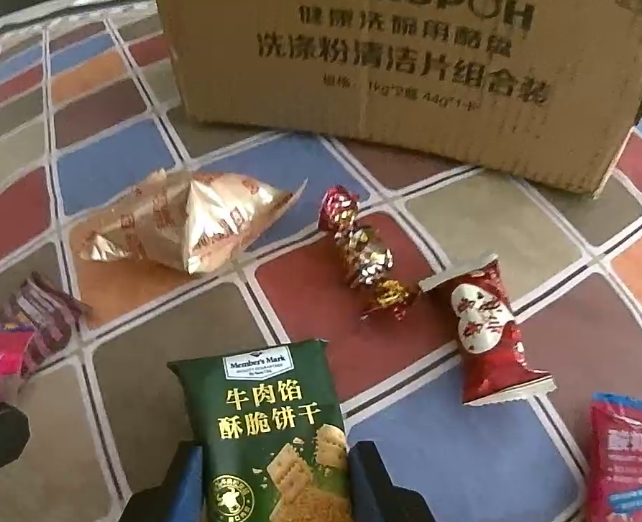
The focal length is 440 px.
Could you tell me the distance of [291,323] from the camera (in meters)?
0.166

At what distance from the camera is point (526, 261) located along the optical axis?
18.3 centimetres

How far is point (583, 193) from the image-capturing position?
0.201m

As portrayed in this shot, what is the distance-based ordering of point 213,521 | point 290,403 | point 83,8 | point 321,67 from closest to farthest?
1. point 213,521
2. point 290,403
3. point 321,67
4. point 83,8

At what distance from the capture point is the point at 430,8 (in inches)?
6.16

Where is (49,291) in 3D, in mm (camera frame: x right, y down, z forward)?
(-118, 10, 168)

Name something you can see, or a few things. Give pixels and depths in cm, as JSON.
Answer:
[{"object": "green cracker packet", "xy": [281, 486], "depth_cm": 10.1}, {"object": "wrapped candy", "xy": [360, 256], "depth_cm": 16.1}, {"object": "gold bag", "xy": [198, 223], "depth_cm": 14.9}, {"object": "pink-red packet", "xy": [637, 493], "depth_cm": 10.4}, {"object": "brown KUPOH cardboard box", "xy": [385, 26], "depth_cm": 16.9}, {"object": "red packet", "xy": [486, 335], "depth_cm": 14.0}]

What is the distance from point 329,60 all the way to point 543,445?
181mm

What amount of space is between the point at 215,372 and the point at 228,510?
3.9cm

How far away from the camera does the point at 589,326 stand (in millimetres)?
162

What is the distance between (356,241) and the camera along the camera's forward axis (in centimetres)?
16.5

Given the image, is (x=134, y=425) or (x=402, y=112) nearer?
(x=134, y=425)

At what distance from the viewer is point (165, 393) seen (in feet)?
0.488

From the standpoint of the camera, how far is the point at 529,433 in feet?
0.449

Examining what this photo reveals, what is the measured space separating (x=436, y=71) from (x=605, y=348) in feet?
0.448

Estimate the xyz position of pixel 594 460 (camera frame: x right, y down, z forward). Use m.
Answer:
(0.098, 0.064, 0.122)

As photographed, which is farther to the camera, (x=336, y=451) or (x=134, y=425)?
(x=134, y=425)

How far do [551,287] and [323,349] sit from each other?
11.0 cm
